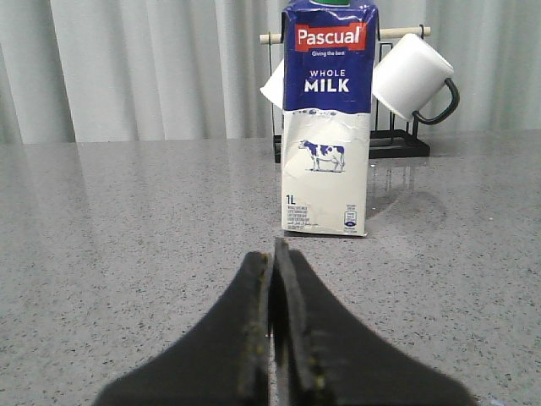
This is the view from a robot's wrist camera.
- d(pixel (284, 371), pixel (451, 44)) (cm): 77.7
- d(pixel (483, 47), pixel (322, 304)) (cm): 78.7
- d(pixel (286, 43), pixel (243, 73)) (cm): 44.0
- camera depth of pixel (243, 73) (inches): 29.7
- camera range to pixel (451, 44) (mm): 739
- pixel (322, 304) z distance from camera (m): 0.086
